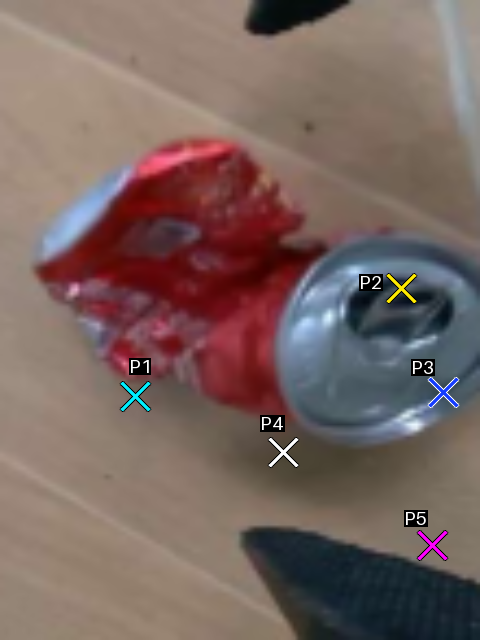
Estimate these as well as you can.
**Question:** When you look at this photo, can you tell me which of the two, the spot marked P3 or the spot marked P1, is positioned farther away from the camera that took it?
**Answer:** The spot marked P1 is the farther one.

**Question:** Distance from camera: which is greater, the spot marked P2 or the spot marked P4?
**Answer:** Probably the spot marked P4.

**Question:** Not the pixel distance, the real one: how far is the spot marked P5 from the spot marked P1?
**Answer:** approx 10 cm

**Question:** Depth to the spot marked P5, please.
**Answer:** Close to 21 cm.

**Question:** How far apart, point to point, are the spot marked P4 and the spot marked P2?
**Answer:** I'd say 9 cm.

